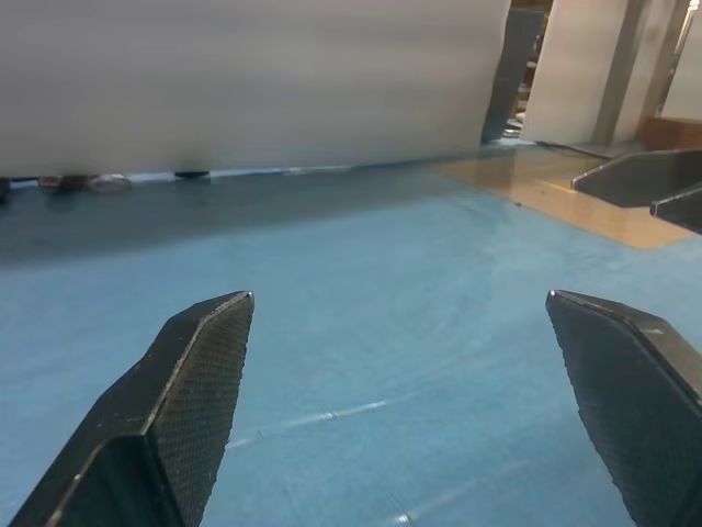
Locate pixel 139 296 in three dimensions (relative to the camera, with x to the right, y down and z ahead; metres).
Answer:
(-0.154, 0.020, 0.306)

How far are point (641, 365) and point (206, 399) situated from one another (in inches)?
2.90

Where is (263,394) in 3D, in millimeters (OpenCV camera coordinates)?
(-47, 65, 223)

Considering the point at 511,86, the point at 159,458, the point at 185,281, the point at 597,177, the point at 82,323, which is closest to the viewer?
the point at 159,458

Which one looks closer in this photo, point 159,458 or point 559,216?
point 159,458

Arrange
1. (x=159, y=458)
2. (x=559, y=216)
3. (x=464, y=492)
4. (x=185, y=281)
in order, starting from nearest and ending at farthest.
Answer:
(x=159, y=458)
(x=464, y=492)
(x=185, y=281)
(x=559, y=216)

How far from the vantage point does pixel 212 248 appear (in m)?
0.387

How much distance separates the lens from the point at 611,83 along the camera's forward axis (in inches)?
33.60

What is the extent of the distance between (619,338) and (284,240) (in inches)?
13.92

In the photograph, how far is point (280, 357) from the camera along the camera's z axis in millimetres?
251

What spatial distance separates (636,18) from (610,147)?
0.777ft

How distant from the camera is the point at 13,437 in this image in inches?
7.57

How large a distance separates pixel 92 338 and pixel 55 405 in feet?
0.189

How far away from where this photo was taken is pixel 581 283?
0.351m

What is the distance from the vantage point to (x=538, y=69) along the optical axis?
2.723 feet

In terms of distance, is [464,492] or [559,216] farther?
[559,216]

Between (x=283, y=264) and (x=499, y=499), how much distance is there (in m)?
0.243

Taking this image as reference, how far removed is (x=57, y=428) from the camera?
19.8cm

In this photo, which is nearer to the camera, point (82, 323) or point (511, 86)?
point (82, 323)

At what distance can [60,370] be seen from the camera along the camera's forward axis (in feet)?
0.765

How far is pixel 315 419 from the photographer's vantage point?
8.23 inches

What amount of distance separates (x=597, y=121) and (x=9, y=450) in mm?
1046

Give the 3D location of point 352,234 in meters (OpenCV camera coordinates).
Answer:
(-0.003, -0.034, 0.430)
